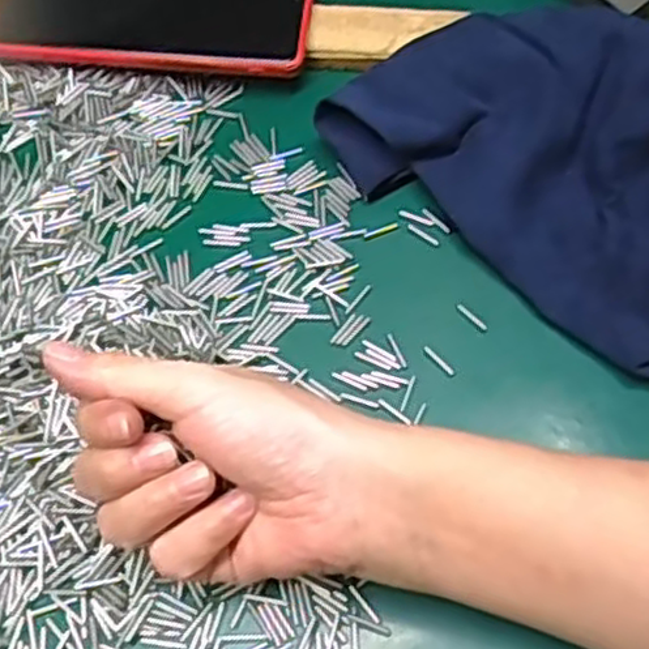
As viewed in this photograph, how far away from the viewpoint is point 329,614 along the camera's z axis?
34.4 cm

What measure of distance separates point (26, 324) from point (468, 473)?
8.50 inches

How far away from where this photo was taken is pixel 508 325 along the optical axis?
0.396 metres

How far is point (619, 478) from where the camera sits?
304mm

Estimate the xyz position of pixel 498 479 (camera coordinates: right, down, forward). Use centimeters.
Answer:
(5.9, 5.2, 30.1)

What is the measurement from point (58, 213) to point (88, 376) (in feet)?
0.506

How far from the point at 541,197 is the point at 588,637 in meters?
0.203

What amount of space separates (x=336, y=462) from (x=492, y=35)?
0.793ft

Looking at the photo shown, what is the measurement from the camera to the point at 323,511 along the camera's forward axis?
30.0 cm

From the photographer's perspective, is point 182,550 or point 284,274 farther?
point 284,274

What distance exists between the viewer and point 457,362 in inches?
15.37

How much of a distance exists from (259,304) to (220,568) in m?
0.128

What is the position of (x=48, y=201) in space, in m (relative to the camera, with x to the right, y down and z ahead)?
(-0.132, -0.059, 0.440)

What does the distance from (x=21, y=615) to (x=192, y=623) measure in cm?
6.5

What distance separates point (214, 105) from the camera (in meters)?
0.468

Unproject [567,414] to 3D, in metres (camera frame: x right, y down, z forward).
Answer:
(0.103, 0.038, 0.376)

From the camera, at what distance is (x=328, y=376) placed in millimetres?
390

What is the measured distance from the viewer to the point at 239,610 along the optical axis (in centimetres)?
34.7

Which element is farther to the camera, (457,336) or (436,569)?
(457,336)

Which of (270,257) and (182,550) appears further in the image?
(270,257)

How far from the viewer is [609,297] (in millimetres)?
390
